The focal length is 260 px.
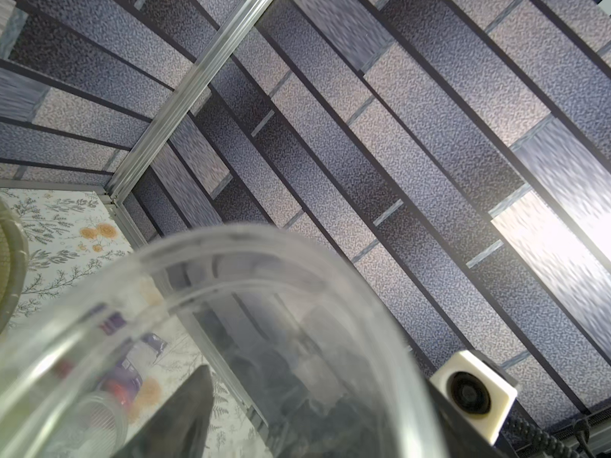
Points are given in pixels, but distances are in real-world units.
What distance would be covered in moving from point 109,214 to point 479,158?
2.649ft

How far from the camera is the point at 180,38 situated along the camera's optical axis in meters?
0.529

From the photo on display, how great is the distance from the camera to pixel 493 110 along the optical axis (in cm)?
46.2

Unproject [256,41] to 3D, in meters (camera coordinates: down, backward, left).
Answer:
(-0.395, -0.577, 0.112)

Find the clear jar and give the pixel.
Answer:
(249, 254)

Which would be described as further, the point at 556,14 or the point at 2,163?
the point at 2,163

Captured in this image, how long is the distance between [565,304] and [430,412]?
1.910 ft

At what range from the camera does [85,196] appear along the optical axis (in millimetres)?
592

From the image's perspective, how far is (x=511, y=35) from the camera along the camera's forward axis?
1.466ft

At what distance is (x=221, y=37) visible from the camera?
576 millimetres

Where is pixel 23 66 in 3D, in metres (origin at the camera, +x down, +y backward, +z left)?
(-0.238, -0.396, 0.443)

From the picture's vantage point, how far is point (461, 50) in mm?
468

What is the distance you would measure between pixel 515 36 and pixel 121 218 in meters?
0.915

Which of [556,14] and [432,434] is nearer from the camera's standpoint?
[432,434]

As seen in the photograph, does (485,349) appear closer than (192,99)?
Yes

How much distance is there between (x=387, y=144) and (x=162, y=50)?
0.494 m

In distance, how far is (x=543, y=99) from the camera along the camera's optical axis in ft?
1.451

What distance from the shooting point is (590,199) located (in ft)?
1.438
